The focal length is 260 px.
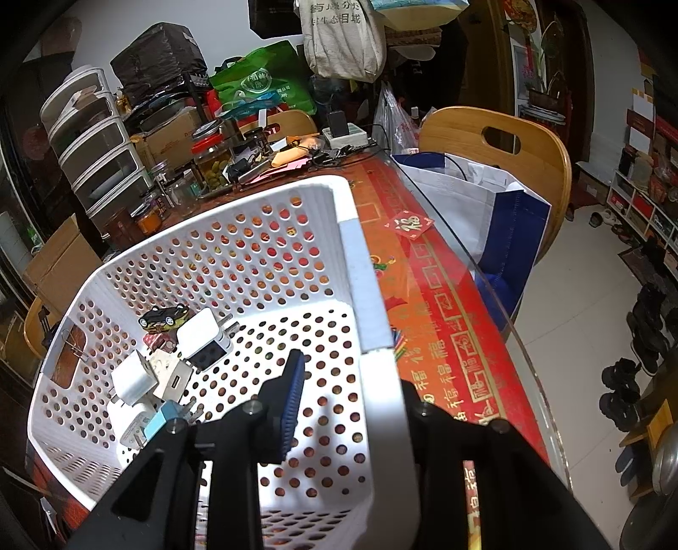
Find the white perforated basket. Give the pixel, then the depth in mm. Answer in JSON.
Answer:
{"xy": [365, 275], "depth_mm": 95}

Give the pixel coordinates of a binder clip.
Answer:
(74, 345)

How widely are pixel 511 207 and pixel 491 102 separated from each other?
5.726 ft

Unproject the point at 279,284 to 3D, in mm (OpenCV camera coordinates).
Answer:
(-51, -6, 233)

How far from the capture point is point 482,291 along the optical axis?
0.750 ft

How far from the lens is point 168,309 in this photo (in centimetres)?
23.7

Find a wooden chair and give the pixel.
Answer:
(496, 140)

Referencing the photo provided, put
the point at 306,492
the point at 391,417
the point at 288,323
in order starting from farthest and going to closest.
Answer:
the point at 288,323, the point at 306,492, the point at 391,417

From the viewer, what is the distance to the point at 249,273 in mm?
224

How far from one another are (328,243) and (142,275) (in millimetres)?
197

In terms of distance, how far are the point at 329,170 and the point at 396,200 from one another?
21.0 centimetres

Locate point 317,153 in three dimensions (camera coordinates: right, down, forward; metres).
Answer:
(-0.043, -0.317, 0.541)

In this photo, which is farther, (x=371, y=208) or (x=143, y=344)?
(x=371, y=208)

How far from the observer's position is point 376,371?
0.070 m

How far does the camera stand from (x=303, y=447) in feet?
0.519

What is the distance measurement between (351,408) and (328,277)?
0.114 m

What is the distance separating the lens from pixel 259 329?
0.789 feet

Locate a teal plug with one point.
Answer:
(165, 419)

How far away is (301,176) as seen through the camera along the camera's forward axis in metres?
0.518

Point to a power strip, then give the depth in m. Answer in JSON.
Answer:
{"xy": [343, 141], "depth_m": 0.558}

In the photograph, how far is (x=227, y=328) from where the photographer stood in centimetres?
24.4
